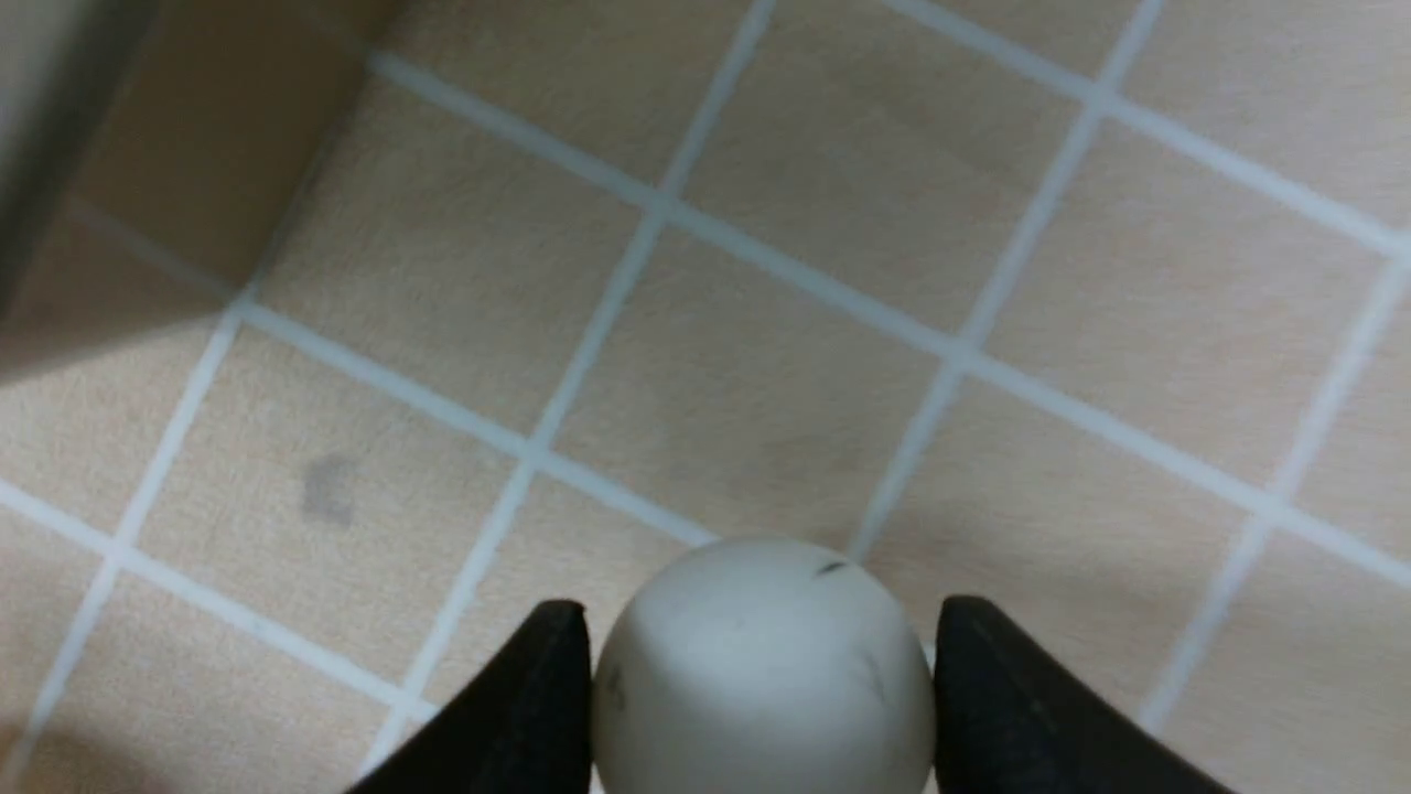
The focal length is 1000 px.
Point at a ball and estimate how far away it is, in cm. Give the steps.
Pixel: (762, 682)
Endpoints: (599, 665), (926, 665)
Apparent size = 926 − 599 = 327 px
Real size ≈ 3.5 cm
Distance from the camera = focal length × real size ÷ apparent size = 1000 × 3.5 ÷ 327 = 10.7 cm
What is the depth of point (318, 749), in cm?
14.6
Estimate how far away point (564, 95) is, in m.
0.14
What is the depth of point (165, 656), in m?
0.15
